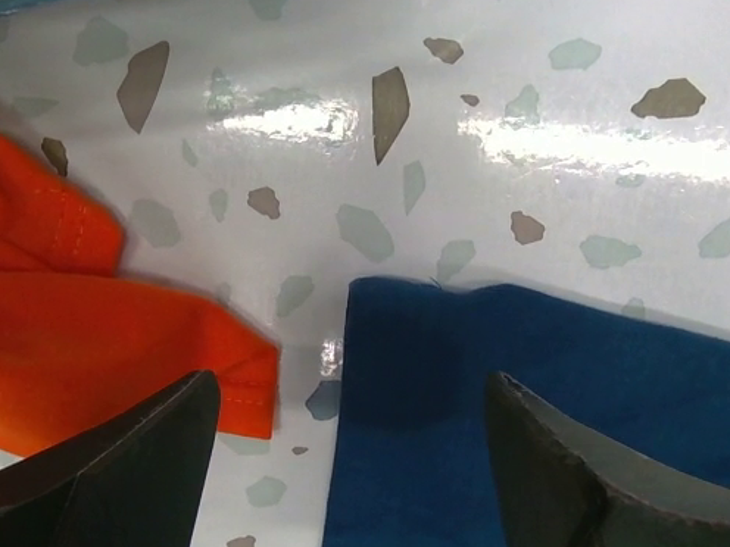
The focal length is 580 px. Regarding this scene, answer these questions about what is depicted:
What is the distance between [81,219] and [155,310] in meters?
0.04

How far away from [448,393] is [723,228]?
0.307 ft

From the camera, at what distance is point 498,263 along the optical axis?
0.559ft

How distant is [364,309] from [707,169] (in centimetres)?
10.6

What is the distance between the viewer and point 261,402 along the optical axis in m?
0.18

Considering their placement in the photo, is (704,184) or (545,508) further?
(704,184)

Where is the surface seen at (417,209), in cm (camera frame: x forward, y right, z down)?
(17.0, 1.6, -1.9)

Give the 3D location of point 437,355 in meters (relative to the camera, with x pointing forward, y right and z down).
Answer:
(0.177, 0.023, 0.025)

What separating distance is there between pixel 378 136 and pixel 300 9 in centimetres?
4.2

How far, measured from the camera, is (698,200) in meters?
0.16

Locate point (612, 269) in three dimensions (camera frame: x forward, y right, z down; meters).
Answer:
(0.167, 0.073, -0.001)

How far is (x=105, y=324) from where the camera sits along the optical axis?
0.15 m

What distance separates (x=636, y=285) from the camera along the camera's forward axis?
0.17 meters

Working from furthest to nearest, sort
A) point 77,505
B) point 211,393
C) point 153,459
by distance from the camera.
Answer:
1. point 211,393
2. point 153,459
3. point 77,505

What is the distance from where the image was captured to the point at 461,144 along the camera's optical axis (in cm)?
16.6

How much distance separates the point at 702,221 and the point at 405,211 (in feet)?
0.28

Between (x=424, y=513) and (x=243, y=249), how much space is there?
10.4 centimetres

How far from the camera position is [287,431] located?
0.615 feet

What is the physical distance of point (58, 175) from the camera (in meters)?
0.18

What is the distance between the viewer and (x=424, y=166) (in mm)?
168

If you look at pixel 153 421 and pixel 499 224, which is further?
pixel 499 224

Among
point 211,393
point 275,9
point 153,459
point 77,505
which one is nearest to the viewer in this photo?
point 77,505

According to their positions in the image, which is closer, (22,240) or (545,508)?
(545,508)
